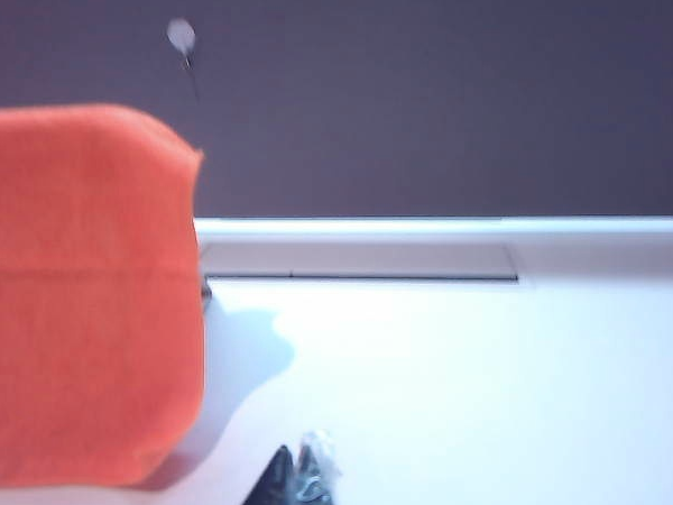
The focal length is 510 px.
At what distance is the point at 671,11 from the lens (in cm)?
52.6

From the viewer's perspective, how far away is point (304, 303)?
20.62 inches

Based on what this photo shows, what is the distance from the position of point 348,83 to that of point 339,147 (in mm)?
76

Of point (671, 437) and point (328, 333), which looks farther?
point (328, 333)

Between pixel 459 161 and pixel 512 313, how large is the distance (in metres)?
0.22

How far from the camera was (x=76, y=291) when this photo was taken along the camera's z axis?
0.33m

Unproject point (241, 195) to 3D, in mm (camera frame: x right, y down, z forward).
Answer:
(-125, -75, 675)

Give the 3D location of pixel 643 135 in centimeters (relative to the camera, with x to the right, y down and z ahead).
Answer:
(35.4, -13.5, 58.7)

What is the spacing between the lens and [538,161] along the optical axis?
61.3 cm

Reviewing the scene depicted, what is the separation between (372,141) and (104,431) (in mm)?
427

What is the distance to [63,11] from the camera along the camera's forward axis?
59.0cm

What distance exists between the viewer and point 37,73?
625 millimetres

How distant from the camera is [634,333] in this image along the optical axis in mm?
453

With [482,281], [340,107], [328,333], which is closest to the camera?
[328,333]

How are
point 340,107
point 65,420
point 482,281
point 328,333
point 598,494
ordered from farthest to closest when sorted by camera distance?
point 340,107 → point 482,281 → point 328,333 → point 65,420 → point 598,494

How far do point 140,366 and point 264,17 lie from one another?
0.41 metres

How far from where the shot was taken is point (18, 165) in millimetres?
313

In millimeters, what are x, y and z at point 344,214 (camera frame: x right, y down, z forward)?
(11, -50, 672)

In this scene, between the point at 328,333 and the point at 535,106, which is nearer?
the point at 328,333

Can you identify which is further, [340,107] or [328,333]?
[340,107]

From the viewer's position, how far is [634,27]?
53.7 cm

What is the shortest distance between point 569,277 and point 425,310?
0.17 meters

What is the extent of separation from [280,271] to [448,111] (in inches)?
10.60
